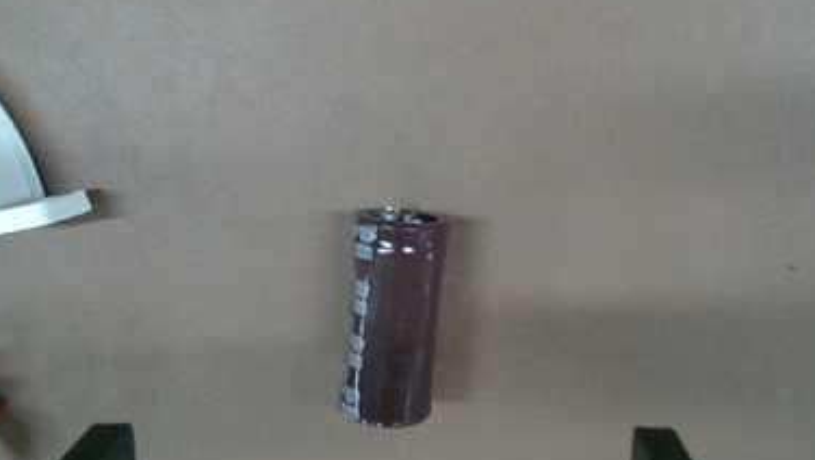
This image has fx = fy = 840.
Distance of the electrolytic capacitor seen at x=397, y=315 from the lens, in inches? 9.7
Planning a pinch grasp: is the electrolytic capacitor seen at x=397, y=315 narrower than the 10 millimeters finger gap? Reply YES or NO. NO.
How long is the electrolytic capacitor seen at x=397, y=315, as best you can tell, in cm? 6.5
